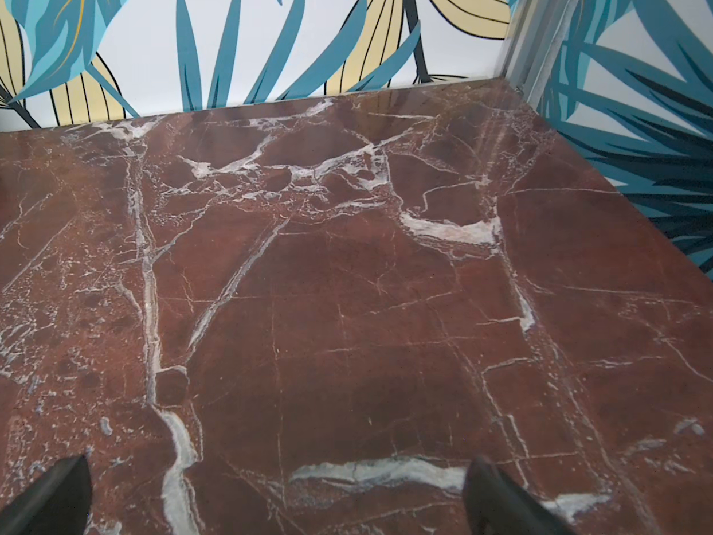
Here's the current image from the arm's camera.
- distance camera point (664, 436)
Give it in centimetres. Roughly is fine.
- Point (664, 436) sits about 21cm away.
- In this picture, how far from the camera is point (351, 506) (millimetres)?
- 171mm or so.
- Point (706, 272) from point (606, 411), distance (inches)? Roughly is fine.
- 8in
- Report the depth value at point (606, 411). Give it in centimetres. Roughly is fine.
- Approximately 22cm.
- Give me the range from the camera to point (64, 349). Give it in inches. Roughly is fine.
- Around 8in.
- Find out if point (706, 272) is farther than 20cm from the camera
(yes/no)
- yes
